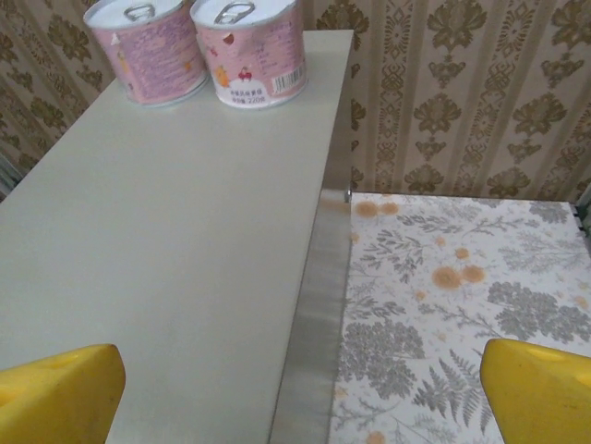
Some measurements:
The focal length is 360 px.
Query: I want the one farther from the camera, the surface at (355, 30) or the surface at (162, 110).
A) the surface at (162, 110) B) the surface at (355, 30)
Result: B) the surface at (355, 30)
Query: Is the surface at (197, 46) nearer the camera than the surface at (371, 85) is?
A) No B) Yes
Result: B) Yes
Query: The surface at (455, 72): more than 40 inches from the lens or not?
A) No B) Yes
Result: A) No
Query: How far off is the surface at (523, 75) from whoever took this picture?
A) 32.1 inches B) 54.6 inches C) 18.9 inches
Result: C) 18.9 inches
